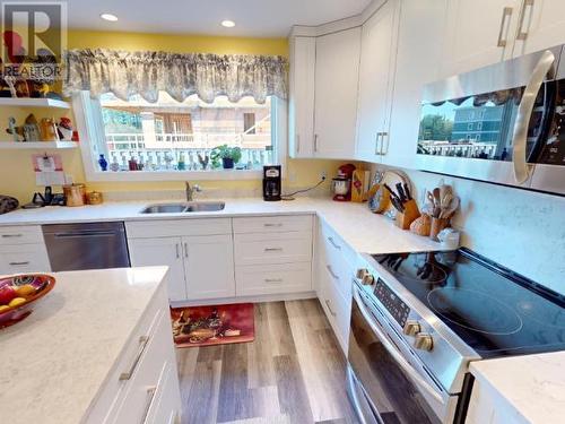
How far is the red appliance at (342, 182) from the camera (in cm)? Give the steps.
Edges: (346, 163), (340, 201)
Real span ≈ 37.8 cm
Span in pixels = √((346 - 340)² + (201 - 163)²) = 38 px
Focal length ≈ 290 px
Distance = focal length · real span / span in pixels = 290 · 37.8 / 38 = 288.5 cm
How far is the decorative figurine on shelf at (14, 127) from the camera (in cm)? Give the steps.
Edges: (7, 122), (24, 139)
Real span ≈ 20.4 cm
Span in pixels = √((24 - 7)² + (139 - 122)²) = 24 px
Distance = focal length · real span / span in pixels = 290 · 20.4 / 24 = 246.5 cm
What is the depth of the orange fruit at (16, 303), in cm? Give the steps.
Edges: (7, 305), (26, 300)
Real span ≈ 5.9 cm
Span in pixels = √((26 - 7)² + (305 - 300)²) = 20 px
Distance = focal length · real span / span in pixels = 290 · 5.9 / 20 = 85.5 cm
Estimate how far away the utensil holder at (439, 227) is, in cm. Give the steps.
Edges: (435, 217), (435, 240)
Real span ≈ 13.3 cm
Span in pixels = 240 - 217 = 23 px
Distance = focal length · real span / span in pixels = 290 · 13.3 / 23 = 167.7 cm
